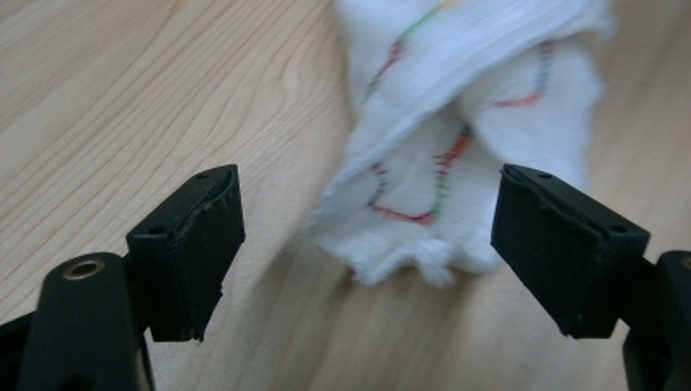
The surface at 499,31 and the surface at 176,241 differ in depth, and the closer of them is the surface at 176,241.
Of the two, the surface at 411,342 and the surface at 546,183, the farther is the surface at 411,342.
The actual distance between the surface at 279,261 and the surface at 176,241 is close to 5 centimetres.
